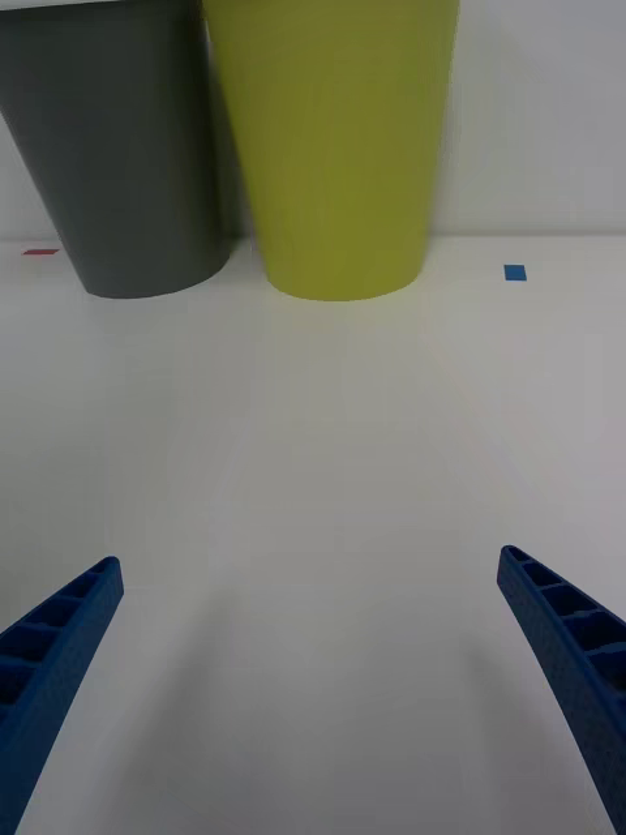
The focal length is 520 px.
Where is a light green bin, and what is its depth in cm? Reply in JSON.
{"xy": [339, 144], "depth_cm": 37.0}
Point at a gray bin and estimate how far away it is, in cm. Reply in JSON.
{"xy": [124, 144], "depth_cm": 42.9}
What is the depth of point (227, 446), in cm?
33.4
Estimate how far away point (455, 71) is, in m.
0.456
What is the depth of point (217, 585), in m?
0.254
